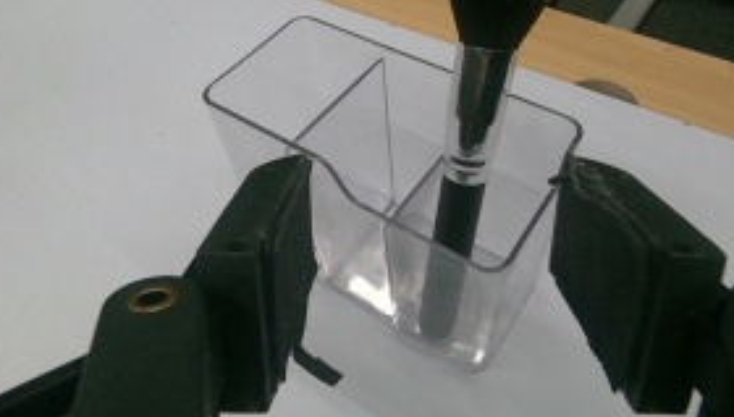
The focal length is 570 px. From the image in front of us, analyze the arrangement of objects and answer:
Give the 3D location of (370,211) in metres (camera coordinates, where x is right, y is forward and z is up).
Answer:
(0.002, 0.193, -0.001)

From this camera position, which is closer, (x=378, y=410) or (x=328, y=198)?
(x=328, y=198)

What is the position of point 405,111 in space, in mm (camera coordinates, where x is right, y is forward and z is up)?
(16, 240, 41)

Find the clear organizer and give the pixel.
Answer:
[360, 153]

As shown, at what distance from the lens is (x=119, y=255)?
29.8 centimetres

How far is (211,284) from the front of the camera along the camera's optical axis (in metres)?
0.075

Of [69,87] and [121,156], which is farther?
[69,87]

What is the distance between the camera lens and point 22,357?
10.56 inches

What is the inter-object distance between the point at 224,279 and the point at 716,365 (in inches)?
2.48

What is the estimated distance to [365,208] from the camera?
0.635ft

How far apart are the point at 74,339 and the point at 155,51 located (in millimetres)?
214

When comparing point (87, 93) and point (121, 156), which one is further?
point (87, 93)

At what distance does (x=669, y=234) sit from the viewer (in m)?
0.074

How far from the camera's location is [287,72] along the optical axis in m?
0.244

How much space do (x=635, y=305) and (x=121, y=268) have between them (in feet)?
0.886

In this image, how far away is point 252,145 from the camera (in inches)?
8.39

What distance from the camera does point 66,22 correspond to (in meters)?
0.427

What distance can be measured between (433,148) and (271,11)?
0.749ft
